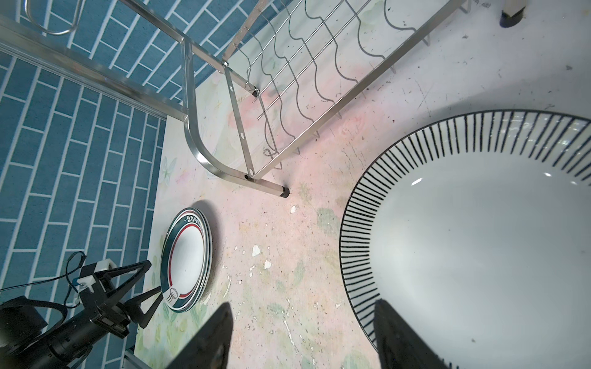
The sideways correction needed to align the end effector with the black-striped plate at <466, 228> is 14.5 centimetres to the right.
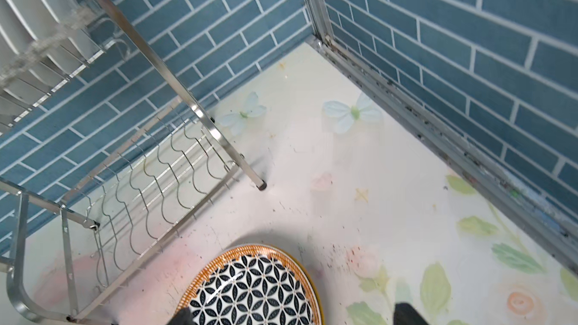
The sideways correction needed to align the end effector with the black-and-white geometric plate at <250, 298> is 5.1 centimetres to the left.
